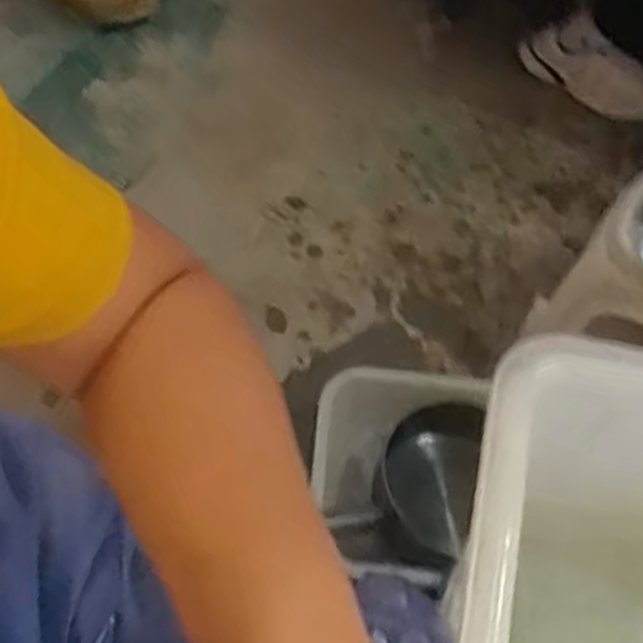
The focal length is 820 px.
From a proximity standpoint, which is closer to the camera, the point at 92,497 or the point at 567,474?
the point at 92,497

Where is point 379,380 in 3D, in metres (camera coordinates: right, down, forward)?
(0.059, 0.060, 0.846)

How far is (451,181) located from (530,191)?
0.092 meters

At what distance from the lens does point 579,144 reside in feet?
3.068

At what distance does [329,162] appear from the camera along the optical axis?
1048 millimetres

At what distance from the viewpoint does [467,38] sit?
1.018 m

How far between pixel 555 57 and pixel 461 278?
0.277 metres

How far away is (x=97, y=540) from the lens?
1.574ft

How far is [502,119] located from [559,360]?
0.535 meters

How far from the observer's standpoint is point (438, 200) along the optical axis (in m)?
0.977

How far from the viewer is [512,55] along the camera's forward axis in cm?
98.5

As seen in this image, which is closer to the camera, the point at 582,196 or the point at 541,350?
the point at 541,350

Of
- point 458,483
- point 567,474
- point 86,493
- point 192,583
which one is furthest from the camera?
point 458,483

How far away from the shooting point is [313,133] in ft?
3.751

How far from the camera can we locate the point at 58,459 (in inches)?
19.50

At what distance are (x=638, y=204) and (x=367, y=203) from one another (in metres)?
0.351

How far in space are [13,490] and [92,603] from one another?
7.9 cm

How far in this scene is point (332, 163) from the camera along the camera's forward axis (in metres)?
1.044

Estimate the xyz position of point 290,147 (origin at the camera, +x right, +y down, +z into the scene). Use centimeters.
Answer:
(-4.4, -24.9, 115.4)

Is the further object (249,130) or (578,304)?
(249,130)

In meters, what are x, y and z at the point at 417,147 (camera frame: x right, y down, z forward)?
(0.119, -0.216, 1.006)

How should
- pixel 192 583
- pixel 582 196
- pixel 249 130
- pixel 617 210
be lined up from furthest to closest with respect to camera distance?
pixel 249 130, pixel 582 196, pixel 617 210, pixel 192 583

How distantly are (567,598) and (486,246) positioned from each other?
434 millimetres
